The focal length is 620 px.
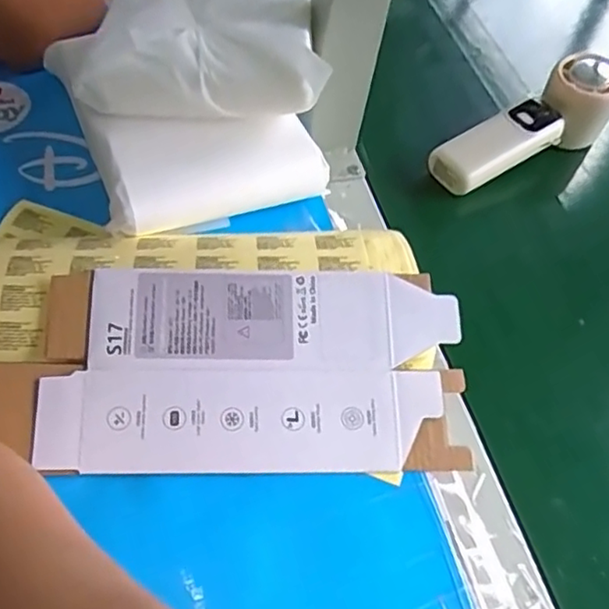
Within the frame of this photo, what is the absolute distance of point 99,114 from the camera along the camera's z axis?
15.99 inches

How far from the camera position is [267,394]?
347 mm

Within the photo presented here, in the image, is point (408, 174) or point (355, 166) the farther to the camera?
point (408, 174)

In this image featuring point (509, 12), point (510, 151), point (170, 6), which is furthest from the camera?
point (509, 12)

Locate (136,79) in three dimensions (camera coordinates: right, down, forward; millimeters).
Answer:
(-107, -141, 390)

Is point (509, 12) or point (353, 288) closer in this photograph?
point (353, 288)

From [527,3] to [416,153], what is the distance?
0.821ft

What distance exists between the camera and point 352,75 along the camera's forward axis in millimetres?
446

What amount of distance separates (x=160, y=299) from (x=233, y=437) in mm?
90

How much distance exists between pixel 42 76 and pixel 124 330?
27.6 centimetres

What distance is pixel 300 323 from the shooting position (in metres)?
0.364

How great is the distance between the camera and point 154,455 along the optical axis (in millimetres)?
330

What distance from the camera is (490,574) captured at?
1.072 feet

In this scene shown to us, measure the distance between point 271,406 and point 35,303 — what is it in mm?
150

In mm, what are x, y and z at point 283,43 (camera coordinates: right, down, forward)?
(-15, -164, 400)

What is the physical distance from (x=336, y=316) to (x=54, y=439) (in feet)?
0.564

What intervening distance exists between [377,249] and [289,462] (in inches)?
5.69

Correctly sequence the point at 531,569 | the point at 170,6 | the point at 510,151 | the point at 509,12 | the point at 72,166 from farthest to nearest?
the point at 509,12 → the point at 510,151 → the point at 72,166 → the point at 170,6 → the point at 531,569

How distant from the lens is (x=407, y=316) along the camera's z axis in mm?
372

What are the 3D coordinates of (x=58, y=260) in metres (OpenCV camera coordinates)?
(-0.150, -0.026, 0.368)

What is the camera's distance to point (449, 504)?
341mm

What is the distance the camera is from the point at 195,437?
33.5cm

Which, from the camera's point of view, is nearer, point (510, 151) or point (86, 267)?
point (86, 267)
